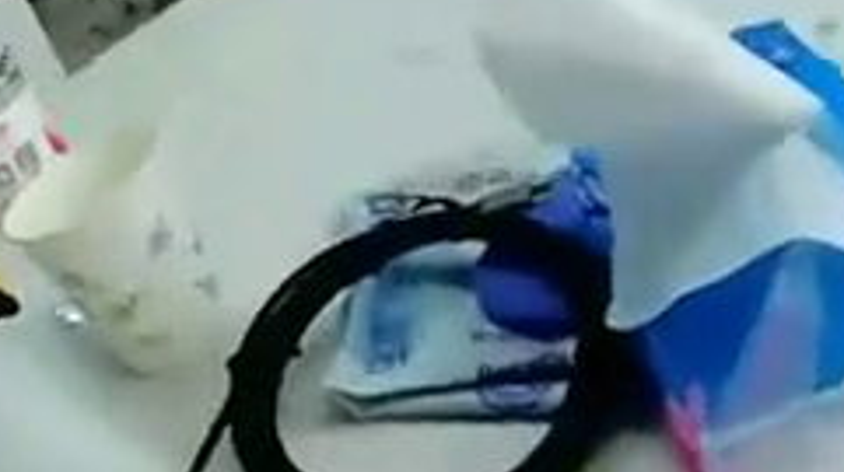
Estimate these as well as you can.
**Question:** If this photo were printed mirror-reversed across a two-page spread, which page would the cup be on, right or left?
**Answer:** right

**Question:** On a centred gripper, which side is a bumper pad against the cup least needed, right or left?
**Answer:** right

